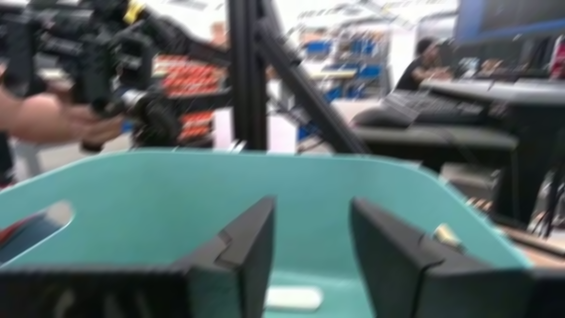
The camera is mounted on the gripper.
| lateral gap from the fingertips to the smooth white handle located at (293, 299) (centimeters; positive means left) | 0.5 |
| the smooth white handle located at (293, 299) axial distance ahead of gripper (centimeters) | 7.7 |
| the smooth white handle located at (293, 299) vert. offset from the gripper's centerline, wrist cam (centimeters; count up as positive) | -12.8 |
